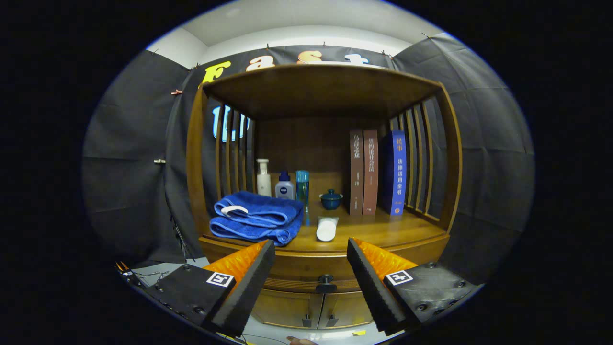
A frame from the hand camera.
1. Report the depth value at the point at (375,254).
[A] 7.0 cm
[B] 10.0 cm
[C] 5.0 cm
[B]
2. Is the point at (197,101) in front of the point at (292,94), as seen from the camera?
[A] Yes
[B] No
[A]
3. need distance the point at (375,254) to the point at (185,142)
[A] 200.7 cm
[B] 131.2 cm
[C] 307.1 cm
[B]
